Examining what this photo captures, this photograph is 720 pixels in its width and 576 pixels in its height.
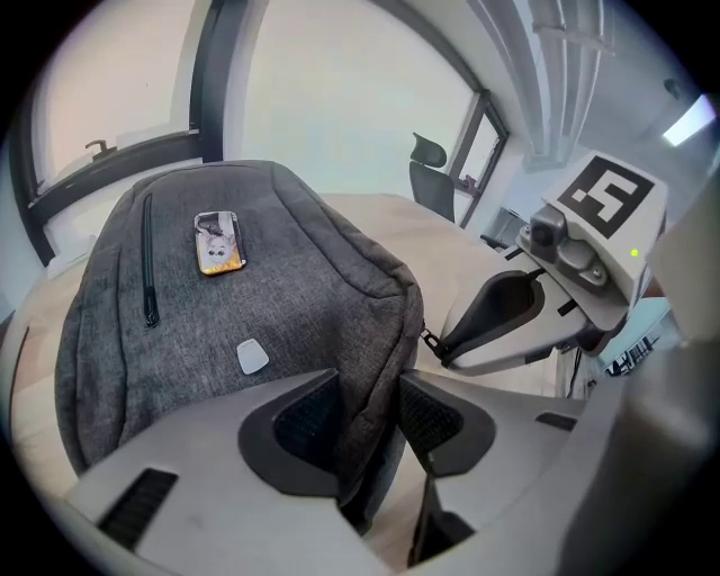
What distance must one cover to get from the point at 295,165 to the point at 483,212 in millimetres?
2171

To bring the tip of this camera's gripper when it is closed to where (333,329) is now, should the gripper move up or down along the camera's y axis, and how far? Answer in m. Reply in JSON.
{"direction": "up", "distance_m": 0.024}

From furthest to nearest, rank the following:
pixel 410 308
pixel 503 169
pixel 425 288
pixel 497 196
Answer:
pixel 497 196
pixel 503 169
pixel 425 288
pixel 410 308

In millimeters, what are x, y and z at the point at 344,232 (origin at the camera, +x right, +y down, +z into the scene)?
(-22, -65, 194)

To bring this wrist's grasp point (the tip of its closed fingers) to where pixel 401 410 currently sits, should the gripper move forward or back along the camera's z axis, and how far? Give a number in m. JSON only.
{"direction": "back", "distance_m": 0.023}

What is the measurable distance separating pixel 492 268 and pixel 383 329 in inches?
4.13

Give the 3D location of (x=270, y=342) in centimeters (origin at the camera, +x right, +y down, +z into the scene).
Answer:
(-6.1, 3.6, 10.1)

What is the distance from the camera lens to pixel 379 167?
0.849 metres

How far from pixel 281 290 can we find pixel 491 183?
2.447 metres

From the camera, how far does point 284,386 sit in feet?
0.235

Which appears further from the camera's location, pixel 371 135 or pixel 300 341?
pixel 371 135

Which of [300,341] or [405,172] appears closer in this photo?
[300,341]

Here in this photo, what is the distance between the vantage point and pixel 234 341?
9.5 centimetres

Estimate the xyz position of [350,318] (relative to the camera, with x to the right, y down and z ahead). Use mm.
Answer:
(-9, 23, 124)

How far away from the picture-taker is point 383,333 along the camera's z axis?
114mm

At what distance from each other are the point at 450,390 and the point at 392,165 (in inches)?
44.65

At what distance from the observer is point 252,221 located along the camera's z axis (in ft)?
0.547

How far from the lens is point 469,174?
4.486 feet

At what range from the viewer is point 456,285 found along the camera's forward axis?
0.863 ft

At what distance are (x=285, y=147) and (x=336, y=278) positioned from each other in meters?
0.768

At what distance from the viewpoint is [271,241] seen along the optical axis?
16.7cm

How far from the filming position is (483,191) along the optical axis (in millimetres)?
1605

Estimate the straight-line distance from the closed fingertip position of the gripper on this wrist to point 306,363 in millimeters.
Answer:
48

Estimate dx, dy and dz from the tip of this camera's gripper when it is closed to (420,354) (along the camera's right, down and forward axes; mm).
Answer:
(47, 12, 44)

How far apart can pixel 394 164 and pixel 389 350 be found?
111.1 centimetres

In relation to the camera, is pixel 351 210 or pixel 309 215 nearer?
pixel 309 215

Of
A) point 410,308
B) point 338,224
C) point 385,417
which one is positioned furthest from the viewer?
point 338,224
